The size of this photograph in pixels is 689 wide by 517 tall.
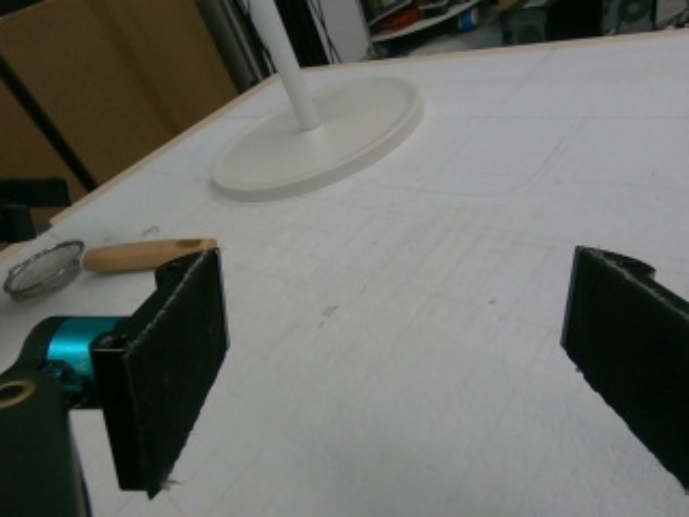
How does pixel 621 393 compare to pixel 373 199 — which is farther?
pixel 373 199

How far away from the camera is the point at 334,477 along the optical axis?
0.579 feet

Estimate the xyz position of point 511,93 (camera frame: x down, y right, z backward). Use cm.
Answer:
(-13.5, 13.6, -38.1)

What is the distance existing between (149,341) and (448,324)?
0.16 meters

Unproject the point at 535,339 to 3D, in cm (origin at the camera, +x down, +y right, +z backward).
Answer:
(3.4, 7.9, -19.3)

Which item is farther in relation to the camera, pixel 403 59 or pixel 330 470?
pixel 403 59

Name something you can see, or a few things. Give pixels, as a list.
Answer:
- mesh bowl (44, 266)

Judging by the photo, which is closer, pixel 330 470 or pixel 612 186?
pixel 330 470

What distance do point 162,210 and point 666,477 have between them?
426 mm

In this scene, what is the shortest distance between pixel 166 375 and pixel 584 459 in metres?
0.14

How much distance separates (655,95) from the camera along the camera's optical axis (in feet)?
1.00

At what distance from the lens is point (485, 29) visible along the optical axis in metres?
2.56

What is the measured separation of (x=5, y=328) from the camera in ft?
1.22

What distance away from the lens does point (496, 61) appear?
446 mm

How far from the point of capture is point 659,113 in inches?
11.32

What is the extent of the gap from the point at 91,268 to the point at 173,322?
13.28 inches

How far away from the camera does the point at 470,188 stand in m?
0.29

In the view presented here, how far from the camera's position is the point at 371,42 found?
2.59 metres
